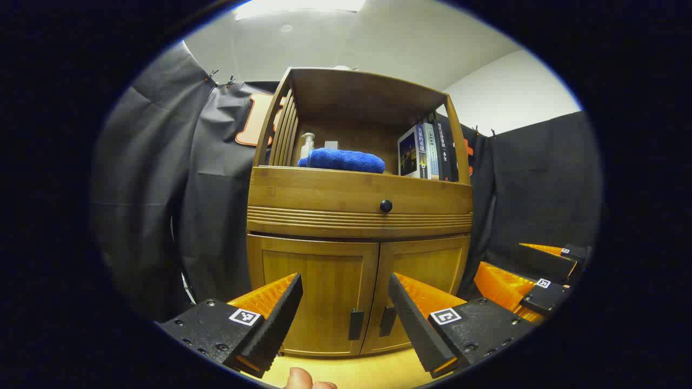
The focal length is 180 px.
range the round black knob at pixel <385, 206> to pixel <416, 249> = 13 centimeters
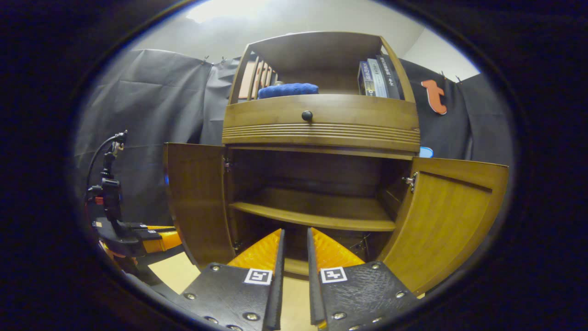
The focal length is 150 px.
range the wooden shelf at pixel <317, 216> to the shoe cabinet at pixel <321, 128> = 27 centimeters
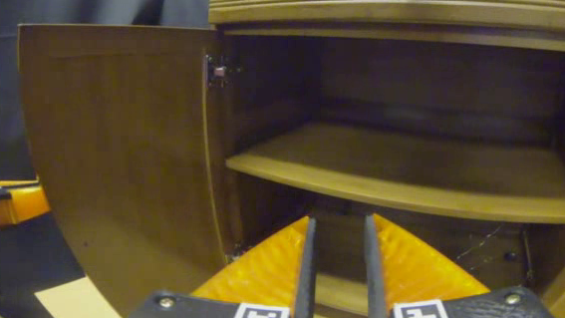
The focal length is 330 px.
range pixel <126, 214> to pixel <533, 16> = 48 centimeters
